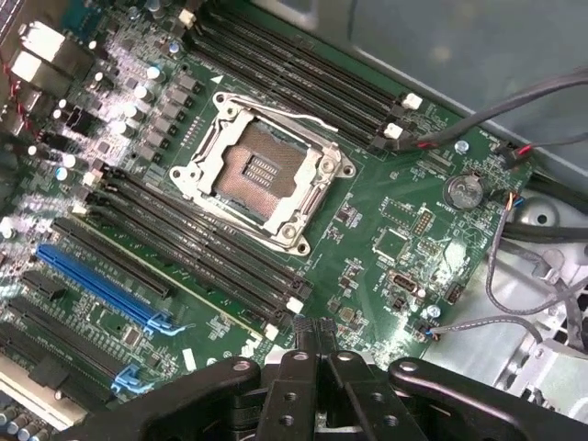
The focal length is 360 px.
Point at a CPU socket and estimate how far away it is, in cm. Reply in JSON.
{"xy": [260, 172], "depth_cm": 22.8}
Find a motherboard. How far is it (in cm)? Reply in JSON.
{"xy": [205, 197], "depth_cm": 23.1}
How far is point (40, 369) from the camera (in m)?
0.216
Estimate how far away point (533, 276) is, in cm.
22.9
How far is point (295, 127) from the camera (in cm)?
22.6
